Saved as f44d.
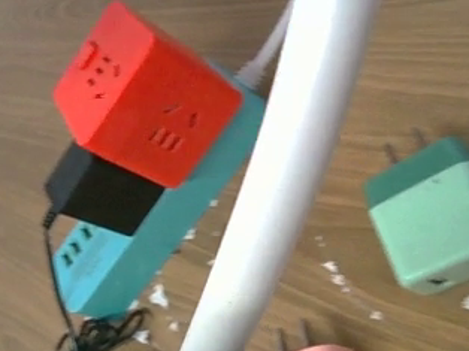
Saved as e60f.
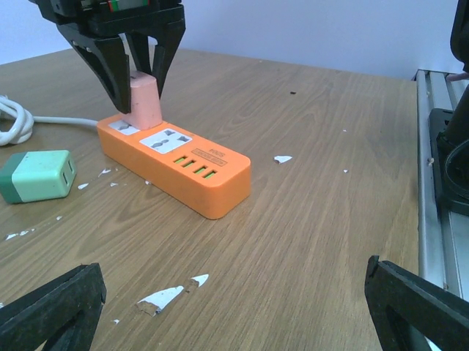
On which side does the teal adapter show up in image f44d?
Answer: Right
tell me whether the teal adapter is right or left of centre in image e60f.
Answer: Left
